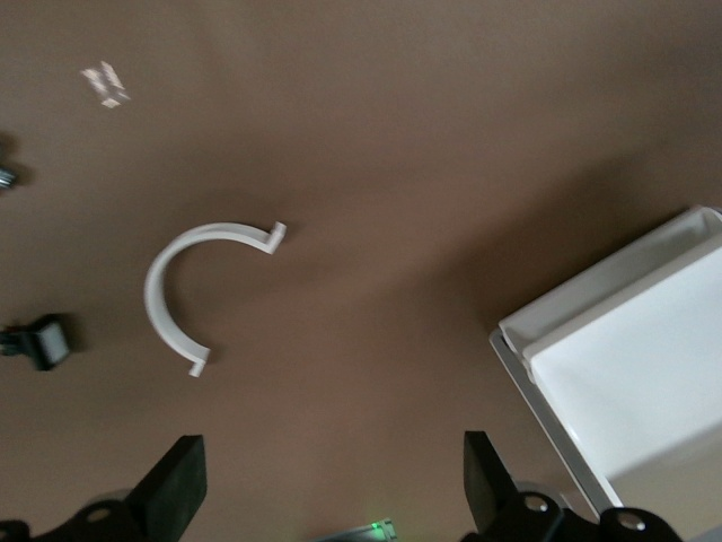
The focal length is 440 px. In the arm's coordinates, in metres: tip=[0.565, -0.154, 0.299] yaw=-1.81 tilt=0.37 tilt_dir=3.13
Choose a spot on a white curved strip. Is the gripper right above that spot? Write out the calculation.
White curved strip: pixel (244, 234)
Where the gripper would land: (325, 207)
Error right in the picture: about -0.079 m
Error up in the picture: about -0.017 m
Picture right, in the arm's axes = (cos(yaw), sin(yaw)) = (cos(-1.81), sin(-1.81)) = (-0.237, -0.972)
Picture up, in the arm's axes = (-sin(yaw), cos(yaw)) = (0.972, -0.237)
Move = error right * picture right + error up * picture up = -0.079 * (-0.237, -0.972) + (-0.017) * (0.972, -0.237) = (0.002, 0.081) m
Goal = tip + move = (0.565, -0.154) + (0.002, 0.081) = (0.567, -0.073) m
Length of the move = sqrt(0.002^2 + 0.081^2) = 0.081 m
Lined up (within 0.02 m)? 0.081 >= 0.02, so no
